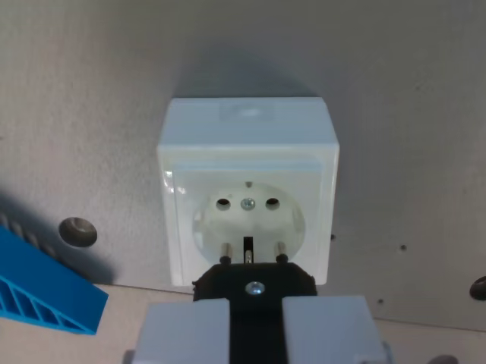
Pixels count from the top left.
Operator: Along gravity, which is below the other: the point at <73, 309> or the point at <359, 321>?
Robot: The point at <73, 309>
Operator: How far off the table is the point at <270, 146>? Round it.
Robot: 4 centimeters
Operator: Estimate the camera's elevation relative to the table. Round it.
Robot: 18 centimeters
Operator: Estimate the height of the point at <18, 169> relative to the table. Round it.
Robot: 0 centimeters
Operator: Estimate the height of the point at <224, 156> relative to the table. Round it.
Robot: 5 centimeters
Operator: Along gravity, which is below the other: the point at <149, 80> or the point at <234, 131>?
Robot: The point at <149, 80>
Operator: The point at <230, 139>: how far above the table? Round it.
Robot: 4 centimeters
